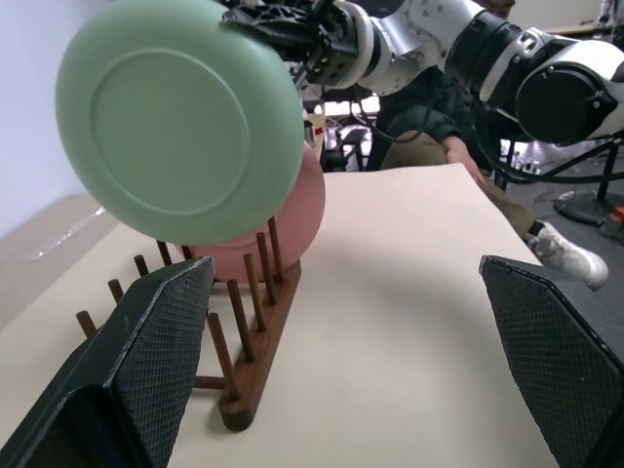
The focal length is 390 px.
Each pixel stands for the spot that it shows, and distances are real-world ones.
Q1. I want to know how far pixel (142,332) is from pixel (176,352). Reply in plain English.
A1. Close to 0.014 m.

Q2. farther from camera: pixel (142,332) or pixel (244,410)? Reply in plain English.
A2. Pixel (244,410) is further.

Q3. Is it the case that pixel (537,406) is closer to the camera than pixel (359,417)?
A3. Yes.

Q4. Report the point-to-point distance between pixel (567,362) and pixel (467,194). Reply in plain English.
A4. About 0.555 m, straight-line.

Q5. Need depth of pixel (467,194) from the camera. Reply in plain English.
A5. 0.583 m or so.

